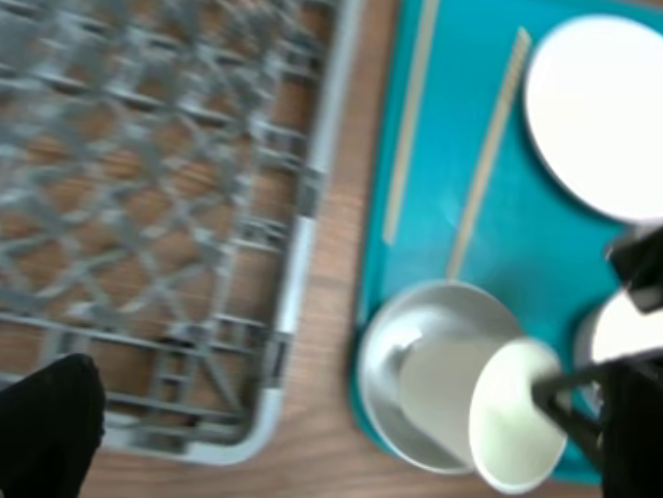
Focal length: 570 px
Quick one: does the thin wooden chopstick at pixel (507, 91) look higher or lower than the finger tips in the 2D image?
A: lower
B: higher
B
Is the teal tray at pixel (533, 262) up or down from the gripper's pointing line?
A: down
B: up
A
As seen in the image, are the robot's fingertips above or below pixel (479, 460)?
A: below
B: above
B
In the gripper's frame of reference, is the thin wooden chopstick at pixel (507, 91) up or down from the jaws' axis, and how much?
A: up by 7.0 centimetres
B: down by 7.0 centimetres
B
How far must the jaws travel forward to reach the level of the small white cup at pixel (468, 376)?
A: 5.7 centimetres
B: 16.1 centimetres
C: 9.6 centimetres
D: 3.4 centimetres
B
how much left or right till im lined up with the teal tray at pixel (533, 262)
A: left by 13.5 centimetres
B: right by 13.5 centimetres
B
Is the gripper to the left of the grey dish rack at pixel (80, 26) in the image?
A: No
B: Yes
A
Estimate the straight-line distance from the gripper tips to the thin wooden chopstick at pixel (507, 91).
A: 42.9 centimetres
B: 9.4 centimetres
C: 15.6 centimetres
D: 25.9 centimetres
A
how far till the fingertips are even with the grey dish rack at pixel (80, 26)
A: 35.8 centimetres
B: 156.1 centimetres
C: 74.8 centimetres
A
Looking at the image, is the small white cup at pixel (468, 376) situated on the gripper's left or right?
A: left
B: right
B
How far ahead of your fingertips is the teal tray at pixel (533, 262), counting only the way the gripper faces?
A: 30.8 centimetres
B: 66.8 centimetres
A
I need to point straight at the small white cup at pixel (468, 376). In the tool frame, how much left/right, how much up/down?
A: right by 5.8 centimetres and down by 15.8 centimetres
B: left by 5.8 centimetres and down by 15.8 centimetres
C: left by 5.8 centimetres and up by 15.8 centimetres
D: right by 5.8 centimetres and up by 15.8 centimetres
A
